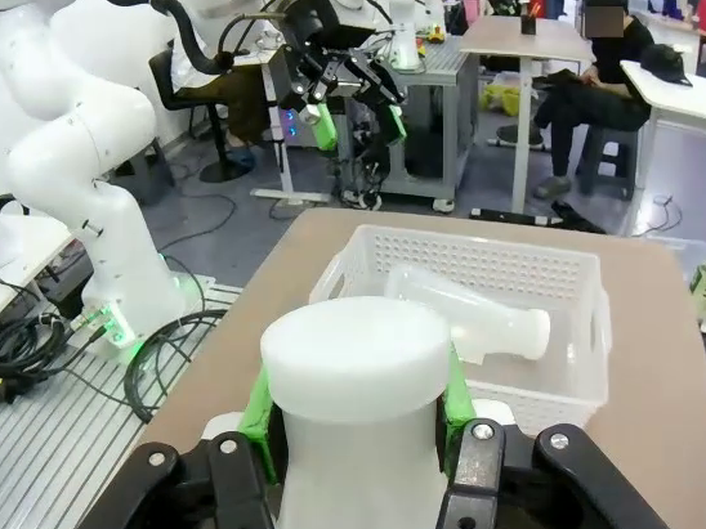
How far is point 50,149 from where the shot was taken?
532mm

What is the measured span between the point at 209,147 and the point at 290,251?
2.834 meters

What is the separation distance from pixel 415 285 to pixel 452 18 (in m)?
3.279

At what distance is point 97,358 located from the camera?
714 millimetres

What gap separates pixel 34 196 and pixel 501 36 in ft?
6.593

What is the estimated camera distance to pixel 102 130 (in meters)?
0.580

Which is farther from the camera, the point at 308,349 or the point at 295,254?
the point at 295,254

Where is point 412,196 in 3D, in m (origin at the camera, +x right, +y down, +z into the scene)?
(0.315, -0.359, 2.430)

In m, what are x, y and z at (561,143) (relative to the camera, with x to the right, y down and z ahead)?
(1.124, -0.658, 2.304)

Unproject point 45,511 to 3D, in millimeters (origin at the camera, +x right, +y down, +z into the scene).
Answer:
(-427, 340, 482)

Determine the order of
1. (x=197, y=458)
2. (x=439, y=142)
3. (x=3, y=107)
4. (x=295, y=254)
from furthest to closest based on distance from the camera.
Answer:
(x=439, y=142) → (x=3, y=107) → (x=295, y=254) → (x=197, y=458)

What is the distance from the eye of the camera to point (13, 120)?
1.778 m

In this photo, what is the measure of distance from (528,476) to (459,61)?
2.280 meters

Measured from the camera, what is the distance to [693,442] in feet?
1.149

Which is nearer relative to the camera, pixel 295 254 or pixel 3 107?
pixel 295 254

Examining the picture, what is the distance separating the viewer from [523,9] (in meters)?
2.163

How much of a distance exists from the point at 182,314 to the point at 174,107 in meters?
2.115

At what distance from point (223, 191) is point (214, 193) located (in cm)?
5.5

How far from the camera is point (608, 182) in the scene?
7.727 feet

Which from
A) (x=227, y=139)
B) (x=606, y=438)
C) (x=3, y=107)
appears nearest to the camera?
(x=606, y=438)

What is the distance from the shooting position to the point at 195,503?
95 millimetres

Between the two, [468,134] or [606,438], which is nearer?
[606,438]

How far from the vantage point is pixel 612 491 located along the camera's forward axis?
0.244ft
